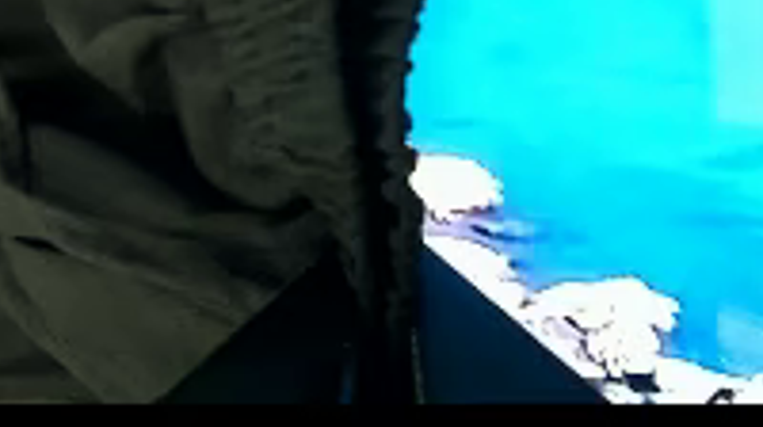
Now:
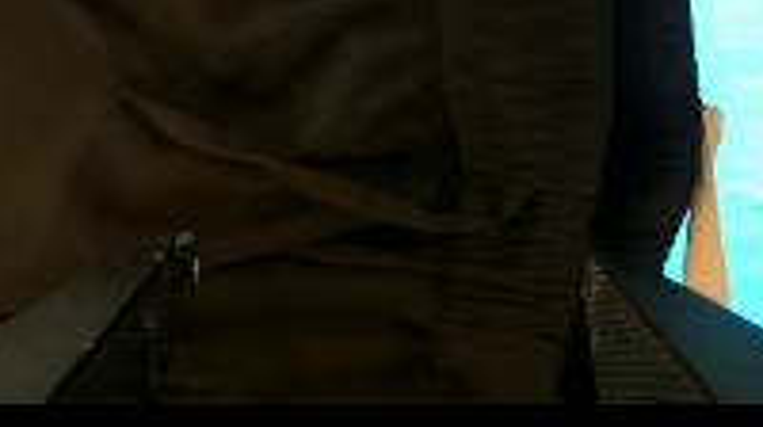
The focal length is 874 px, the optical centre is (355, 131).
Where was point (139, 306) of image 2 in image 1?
on the gripper
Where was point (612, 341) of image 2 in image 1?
on the gripper
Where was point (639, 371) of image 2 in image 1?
on the gripper
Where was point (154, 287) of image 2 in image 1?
on the gripper
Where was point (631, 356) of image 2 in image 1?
on the gripper
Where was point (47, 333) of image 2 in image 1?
on the gripper
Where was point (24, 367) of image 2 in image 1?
on the gripper
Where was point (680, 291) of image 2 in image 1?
on the gripper
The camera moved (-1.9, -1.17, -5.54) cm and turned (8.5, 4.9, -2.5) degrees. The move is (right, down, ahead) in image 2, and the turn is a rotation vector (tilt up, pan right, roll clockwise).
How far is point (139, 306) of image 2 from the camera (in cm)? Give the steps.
Same point in image 1: it moves with the camera, so can't triangulate
Estimated depth ≈ 13.8 cm
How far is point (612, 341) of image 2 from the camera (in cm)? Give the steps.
Same point in image 1: it moves with the camera, so can't triangulate
Estimated depth ≈ 14.6 cm
